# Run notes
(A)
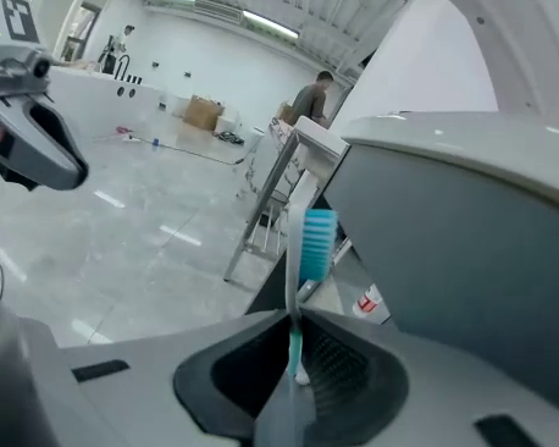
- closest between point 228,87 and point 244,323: point 244,323
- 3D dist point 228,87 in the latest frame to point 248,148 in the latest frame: 165 cm
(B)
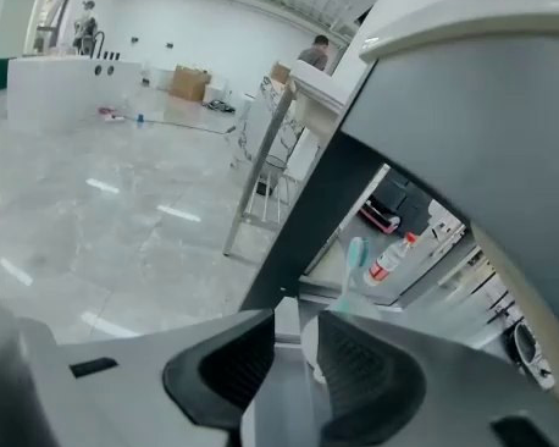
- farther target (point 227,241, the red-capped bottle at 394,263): point 227,241
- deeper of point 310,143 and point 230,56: point 230,56
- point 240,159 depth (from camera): 157 cm
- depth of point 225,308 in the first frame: 77 cm
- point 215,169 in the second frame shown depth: 146 cm
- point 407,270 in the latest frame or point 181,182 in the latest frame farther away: point 181,182 in the latest frame
